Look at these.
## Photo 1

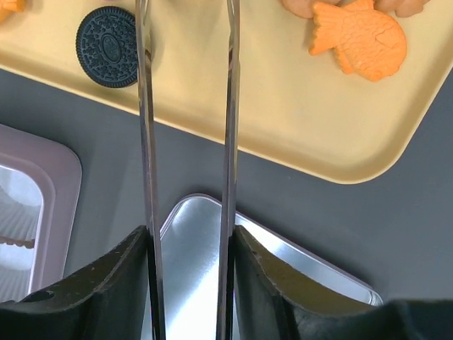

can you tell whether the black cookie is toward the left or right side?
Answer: left
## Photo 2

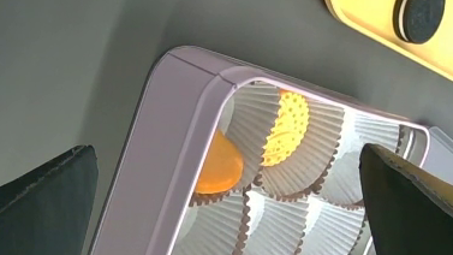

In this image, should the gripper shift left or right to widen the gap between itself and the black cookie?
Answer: left
